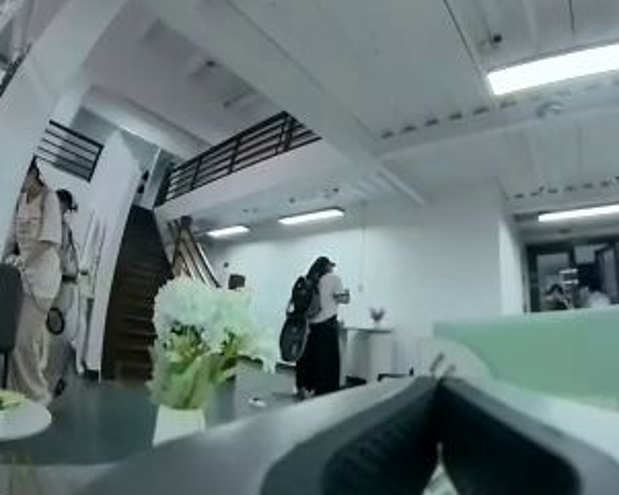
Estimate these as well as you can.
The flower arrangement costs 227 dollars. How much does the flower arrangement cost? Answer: The flower arrangement costs 227 dollars.
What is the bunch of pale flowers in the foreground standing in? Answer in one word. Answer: Vase
Which sits closer to the camera, the point at x=591, y=138 or the point at x=202, y=107, in this frame? Answer: Pretty sure it's the point at x=591, y=138.
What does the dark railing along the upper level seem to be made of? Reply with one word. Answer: Metal
The point at x=198, y=40 is how far from the camera? Answer: Roughly 1.84 m from the viewpoint.
What distance separates the point near x=609, y=358 from the point at x=426, y=348? Answer: My estimate is 0.17 m.
Does the camera see the point near x=609, y=358 at a greater distance than the point at x=533, y=155? True or false? Answer: false
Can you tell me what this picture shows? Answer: It shows a bright indoor space with white walls, a staircase, a few people standing around, and a vase of pale flowers near the dark jaws of a gripper.
